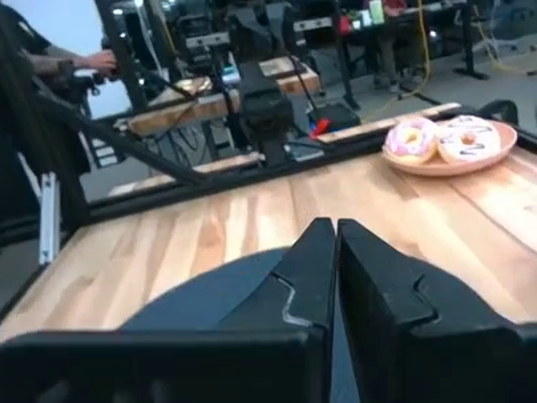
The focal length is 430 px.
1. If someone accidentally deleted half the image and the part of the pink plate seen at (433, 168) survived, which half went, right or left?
Left.
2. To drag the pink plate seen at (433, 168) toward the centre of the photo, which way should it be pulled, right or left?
Left.
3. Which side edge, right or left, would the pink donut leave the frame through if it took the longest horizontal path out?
Left.
